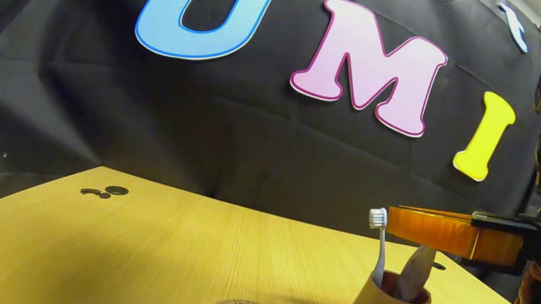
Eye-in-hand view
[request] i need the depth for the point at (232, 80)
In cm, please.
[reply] approximately 53.9 centimetres
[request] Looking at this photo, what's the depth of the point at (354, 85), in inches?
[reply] approximately 21.7 inches
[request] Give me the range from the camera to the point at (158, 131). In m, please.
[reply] approximately 0.566 metres
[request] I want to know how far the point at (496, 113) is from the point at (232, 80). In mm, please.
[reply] approximately 763 millimetres
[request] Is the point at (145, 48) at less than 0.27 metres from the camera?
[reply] no
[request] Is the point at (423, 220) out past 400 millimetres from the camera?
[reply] no
